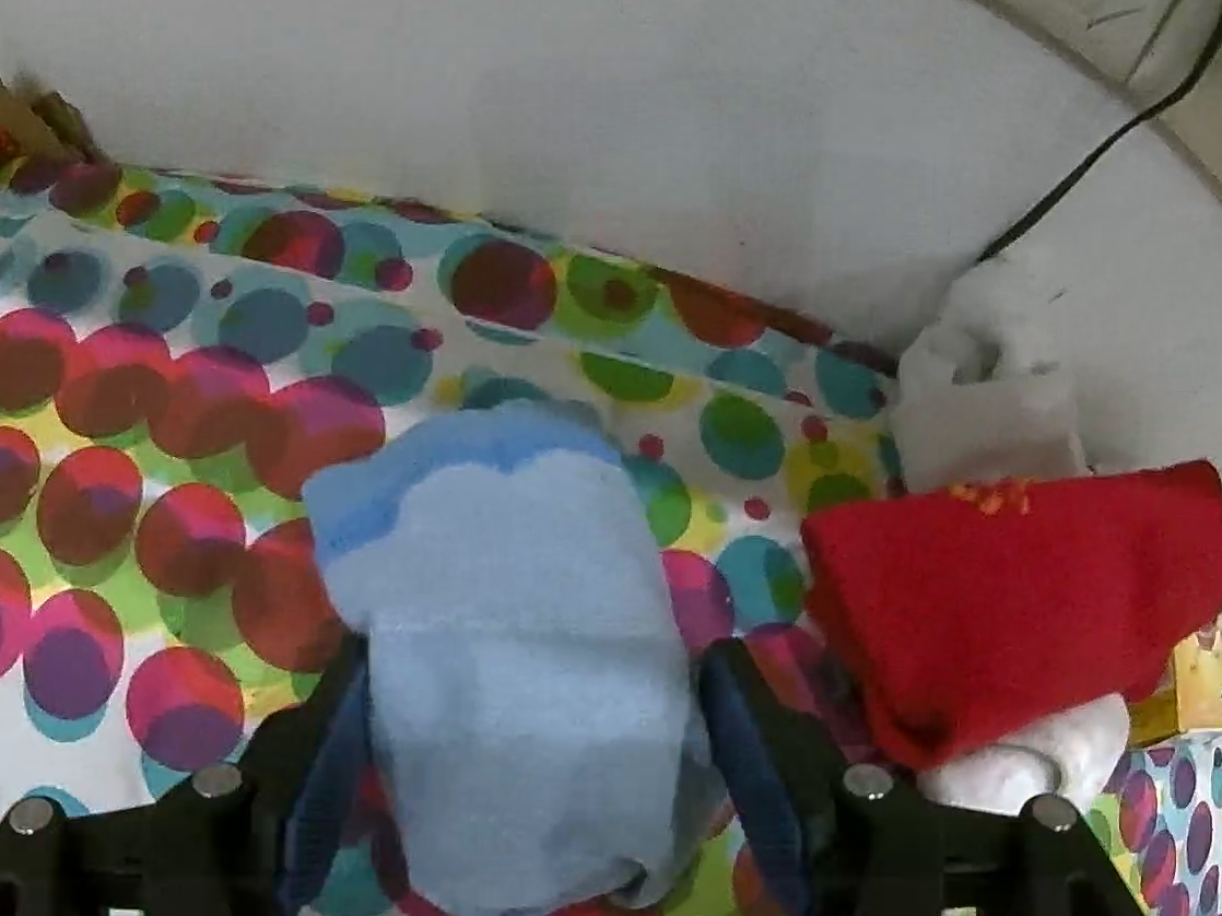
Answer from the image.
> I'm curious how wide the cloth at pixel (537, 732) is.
53 millimetres.
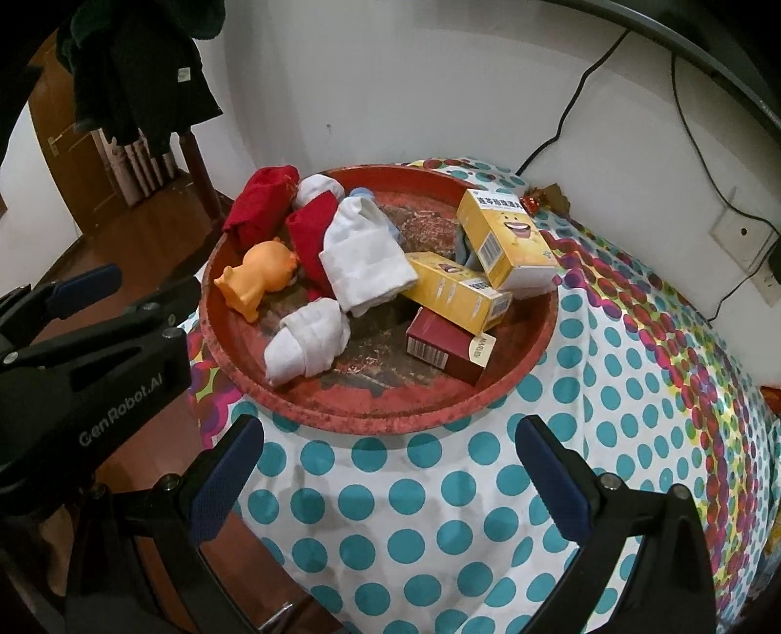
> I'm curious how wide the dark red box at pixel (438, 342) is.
34 millimetres.
